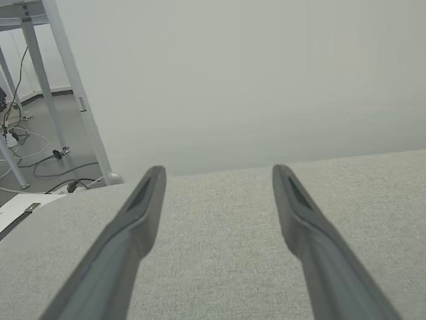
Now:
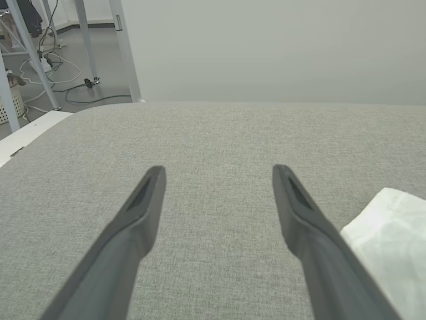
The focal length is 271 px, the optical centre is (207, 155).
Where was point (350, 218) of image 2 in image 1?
hidden
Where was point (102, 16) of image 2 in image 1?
[64, 84]
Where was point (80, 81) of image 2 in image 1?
[48, 153]
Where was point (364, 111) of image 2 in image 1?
[331, 172]
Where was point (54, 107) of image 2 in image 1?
[21, 185]
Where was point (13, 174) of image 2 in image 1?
out of view
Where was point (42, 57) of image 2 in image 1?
[7, 132]
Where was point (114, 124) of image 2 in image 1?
[84, 220]
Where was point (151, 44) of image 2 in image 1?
[117, 120]
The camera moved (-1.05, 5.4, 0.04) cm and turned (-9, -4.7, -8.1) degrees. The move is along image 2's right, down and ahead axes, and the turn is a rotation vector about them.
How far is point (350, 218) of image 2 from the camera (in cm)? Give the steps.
Match in image 1: hidden, so can't triangulate
Estimated depth ~ 22.3 cm
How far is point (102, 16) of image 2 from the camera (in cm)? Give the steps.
Match in image 1: (64, 84)
Lens distortion: small
With the camera's turn undone = (64, 84) rotated by (9, 4.7, 8.1) degrees = (98, 21)
Shift in y = 21 - 16 = 5 px, too small to triangulate
Estimated depth ~ 275.0 cm
